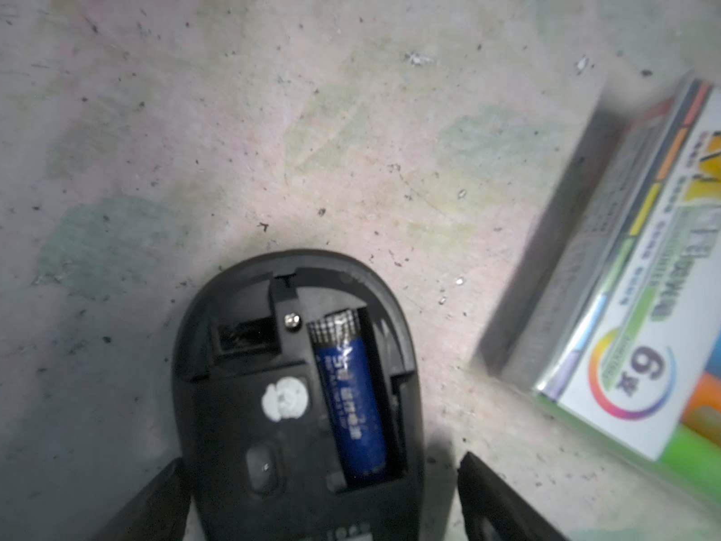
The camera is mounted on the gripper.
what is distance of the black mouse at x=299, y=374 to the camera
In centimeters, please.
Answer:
7.4 centimeters.
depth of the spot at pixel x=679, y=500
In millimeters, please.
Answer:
109 millimeters.
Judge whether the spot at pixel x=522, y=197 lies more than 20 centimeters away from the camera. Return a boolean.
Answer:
False
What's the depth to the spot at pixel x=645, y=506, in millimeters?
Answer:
107 millimeters.
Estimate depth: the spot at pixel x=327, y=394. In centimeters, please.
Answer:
7.6 centimeters.
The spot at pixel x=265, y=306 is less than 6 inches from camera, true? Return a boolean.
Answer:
True
